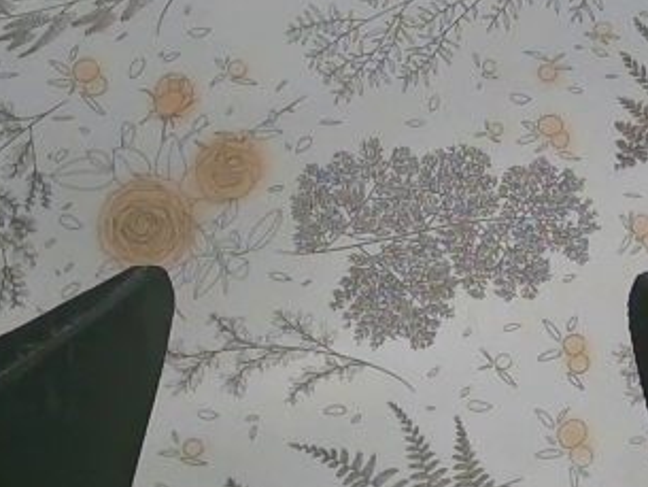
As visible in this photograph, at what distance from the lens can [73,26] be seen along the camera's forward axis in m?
0.362

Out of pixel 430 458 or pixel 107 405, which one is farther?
pixel 430 458

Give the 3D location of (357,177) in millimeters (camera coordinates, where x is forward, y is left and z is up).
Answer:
(356, -15, 28)

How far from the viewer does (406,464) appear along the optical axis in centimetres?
34.4

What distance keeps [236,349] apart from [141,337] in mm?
211

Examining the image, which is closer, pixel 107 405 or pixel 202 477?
pixel 107 405

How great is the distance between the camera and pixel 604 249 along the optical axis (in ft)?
1.157

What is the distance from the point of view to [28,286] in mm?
352

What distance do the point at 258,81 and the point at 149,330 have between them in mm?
231

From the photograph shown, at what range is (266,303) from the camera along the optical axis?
1.151ft

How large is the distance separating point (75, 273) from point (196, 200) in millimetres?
57

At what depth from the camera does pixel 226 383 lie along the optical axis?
348mm

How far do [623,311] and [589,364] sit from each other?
27mm

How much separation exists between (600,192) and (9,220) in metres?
0.249

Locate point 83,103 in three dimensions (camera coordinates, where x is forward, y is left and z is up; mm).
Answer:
(359, 101, 60)

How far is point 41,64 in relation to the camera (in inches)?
14.20

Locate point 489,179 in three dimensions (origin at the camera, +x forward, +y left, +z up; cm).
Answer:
(35.5, -7.2, 2.8)

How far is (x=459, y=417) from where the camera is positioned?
346 mm

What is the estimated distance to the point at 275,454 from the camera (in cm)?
34.5

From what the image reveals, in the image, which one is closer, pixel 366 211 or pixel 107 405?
pixel 107 405

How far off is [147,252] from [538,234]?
165mm
